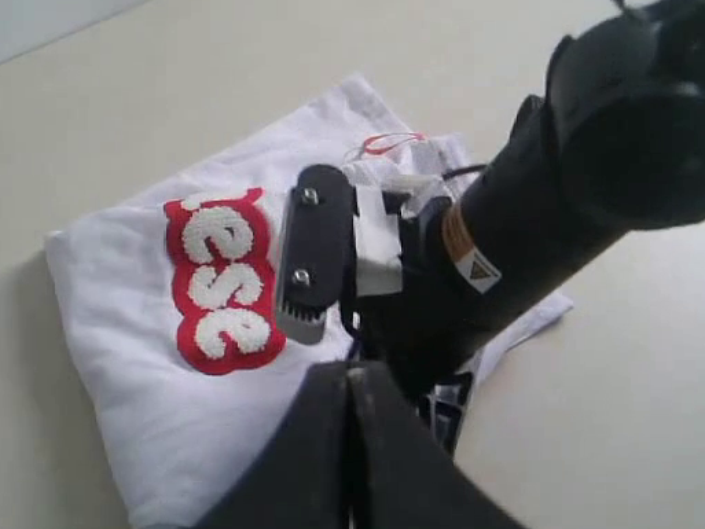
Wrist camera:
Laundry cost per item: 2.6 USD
Operator: What depth does the camera see the shirt at (165, 414) at? Round it.
Robot: I'd say 15 inches.
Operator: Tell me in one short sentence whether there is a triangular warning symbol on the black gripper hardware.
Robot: Yes, there is a triangular warning symbol on it.
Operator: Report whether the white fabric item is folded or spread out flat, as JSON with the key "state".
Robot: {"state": "folded"}
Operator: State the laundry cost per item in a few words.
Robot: 2.6 USD per item
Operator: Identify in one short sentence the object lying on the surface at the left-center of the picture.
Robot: It is a white piece of clothing, likely a shirt, with red and white lettering.
Operator: Please estimate how far point (660, 439) lies from the shirt at (165, 414). Round it.
Robot: approx 12 inches
